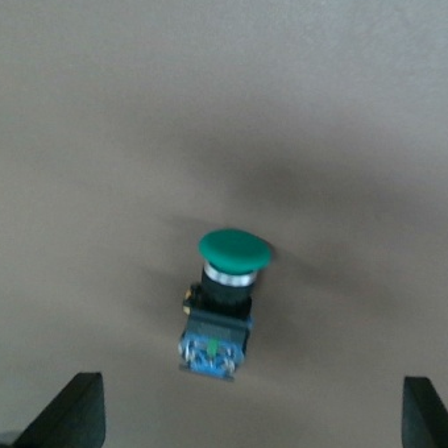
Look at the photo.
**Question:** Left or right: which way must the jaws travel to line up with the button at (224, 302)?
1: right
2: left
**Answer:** 2

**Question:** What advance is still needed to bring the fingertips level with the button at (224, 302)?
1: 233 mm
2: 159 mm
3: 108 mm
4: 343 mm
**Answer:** 3

